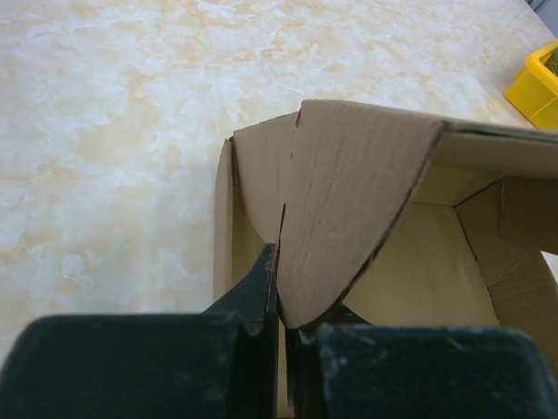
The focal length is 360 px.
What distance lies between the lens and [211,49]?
0.381 metres

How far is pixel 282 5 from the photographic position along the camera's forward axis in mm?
452

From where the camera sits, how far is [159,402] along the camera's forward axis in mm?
30

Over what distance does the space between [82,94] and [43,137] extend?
0.176 feet

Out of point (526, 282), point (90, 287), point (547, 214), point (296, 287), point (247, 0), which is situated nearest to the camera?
point (296, 287)

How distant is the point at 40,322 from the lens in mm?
35

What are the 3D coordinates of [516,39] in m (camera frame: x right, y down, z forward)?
(0.402, -0.288, 0.598)

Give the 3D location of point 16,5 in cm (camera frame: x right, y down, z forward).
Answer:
(-24.7, -19.2, 33.4)

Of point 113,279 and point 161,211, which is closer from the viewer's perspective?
point 113,279

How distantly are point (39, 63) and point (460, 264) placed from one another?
0.420 m

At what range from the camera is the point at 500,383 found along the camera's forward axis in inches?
1.18

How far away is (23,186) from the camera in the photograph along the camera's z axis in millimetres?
261

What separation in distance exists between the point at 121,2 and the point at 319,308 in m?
0.419

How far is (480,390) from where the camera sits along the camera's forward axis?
0.030 meters

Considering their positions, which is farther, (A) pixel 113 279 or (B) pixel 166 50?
(B) pixel 166 50

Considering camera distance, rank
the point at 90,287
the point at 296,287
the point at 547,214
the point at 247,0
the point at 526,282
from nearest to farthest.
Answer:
the point at 296,287 < the point at 90,287 < the point at 547,214 < the point at 526,282 < the point at 247,0

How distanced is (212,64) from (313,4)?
0.648ft

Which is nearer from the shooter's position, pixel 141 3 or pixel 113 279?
pixel 113 279

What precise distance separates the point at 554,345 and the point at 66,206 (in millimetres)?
388

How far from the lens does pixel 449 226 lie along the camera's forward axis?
0.343 metres

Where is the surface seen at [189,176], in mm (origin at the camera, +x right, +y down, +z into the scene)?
(-76, -28, 304)

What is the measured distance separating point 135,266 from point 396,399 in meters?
0.256

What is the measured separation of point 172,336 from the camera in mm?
33
